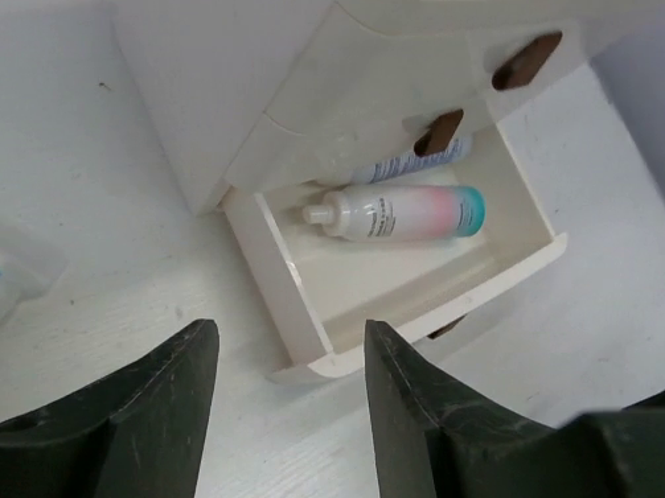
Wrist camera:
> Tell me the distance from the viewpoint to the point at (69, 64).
37.3 cm
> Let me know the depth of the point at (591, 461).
3.7 cm
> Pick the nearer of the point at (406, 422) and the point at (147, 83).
the point at (406, 422)
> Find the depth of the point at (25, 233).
32.5 cm
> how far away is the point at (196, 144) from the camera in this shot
33.5 cm
